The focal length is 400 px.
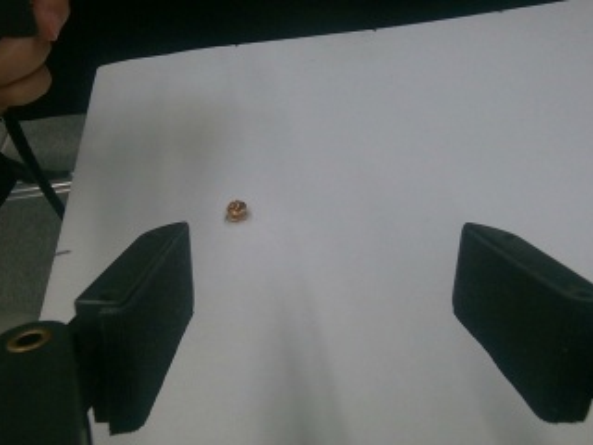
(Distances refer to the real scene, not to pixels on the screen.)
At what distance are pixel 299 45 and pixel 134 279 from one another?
0.340 meters

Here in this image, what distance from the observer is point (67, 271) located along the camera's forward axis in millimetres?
216

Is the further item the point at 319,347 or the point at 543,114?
the point at 543,114

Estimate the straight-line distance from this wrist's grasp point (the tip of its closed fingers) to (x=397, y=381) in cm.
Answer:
9.5

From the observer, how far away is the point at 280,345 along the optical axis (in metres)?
0.186

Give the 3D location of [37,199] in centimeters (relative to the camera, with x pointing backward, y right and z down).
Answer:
(-124.6, -82.7, -7.5)

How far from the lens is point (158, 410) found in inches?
6.64

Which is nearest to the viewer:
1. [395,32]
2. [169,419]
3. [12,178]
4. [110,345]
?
[110,345]

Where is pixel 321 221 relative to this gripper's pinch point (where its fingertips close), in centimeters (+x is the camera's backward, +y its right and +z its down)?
(-12.0, 1.0, -0.9)

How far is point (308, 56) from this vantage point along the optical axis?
1.153 feet

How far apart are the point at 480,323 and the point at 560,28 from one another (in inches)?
15.45

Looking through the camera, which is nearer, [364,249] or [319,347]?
[319,347]

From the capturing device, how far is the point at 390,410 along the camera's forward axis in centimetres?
16.8

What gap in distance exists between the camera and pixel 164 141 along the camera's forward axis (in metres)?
0.284

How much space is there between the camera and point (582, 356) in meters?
0.071

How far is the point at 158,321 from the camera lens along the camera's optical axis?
0.251 feet

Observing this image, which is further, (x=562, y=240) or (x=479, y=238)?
(x=562, y=240)

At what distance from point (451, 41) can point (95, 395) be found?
38.9 centimetres

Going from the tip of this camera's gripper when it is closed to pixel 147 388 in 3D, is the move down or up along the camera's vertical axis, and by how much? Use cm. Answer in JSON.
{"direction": "down", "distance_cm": 2.1}

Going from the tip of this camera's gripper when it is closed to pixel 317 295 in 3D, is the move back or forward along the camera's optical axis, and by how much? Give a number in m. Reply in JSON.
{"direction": "forward", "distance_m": 0.090}

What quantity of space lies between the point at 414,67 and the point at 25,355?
1.122 feet

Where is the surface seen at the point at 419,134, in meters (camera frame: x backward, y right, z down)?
(-0.281, 0.085, -0.061)

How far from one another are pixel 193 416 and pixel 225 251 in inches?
3.36

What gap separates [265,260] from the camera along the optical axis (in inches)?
8.54

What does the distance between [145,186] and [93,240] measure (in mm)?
48

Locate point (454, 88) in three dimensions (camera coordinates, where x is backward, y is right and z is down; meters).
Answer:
(-0.315, 0.122, -0.104)

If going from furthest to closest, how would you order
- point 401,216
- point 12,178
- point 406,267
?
point 12,178 → point 401,216 → point 406,267
